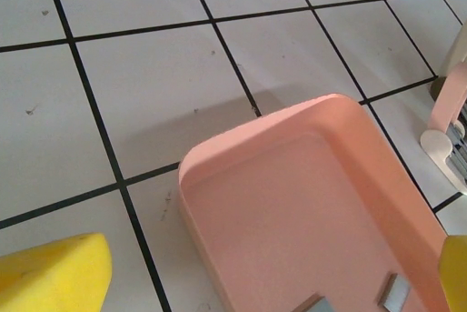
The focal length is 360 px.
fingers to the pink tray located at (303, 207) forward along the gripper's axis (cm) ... 11.5
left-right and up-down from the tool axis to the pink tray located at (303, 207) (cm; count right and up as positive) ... (1.9, -8.2)
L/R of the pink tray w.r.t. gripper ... right
